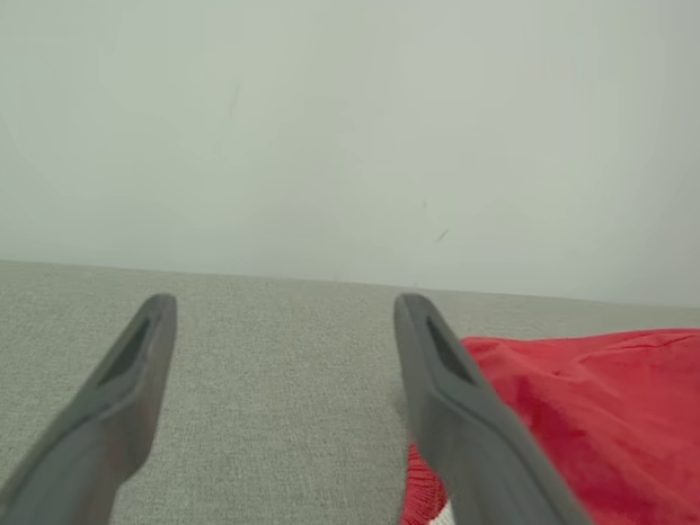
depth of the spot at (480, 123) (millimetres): 594
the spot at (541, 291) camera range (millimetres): 701
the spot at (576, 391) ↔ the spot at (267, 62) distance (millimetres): 398
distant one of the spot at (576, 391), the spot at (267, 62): spot at (267, 62)
